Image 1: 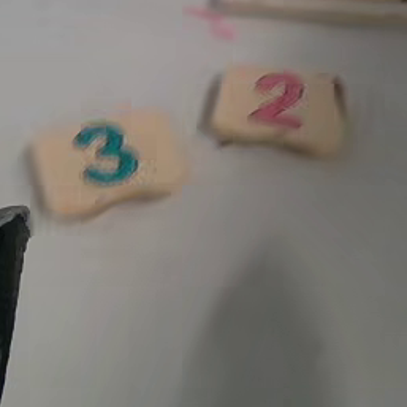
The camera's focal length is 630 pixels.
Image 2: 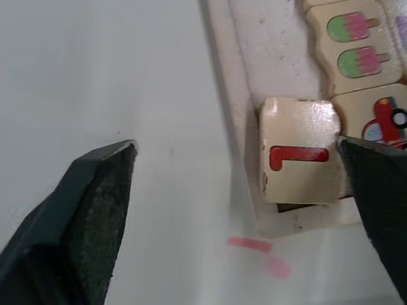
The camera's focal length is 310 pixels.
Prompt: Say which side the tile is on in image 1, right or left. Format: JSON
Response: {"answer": "left"}

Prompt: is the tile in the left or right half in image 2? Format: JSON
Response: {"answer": "right"}

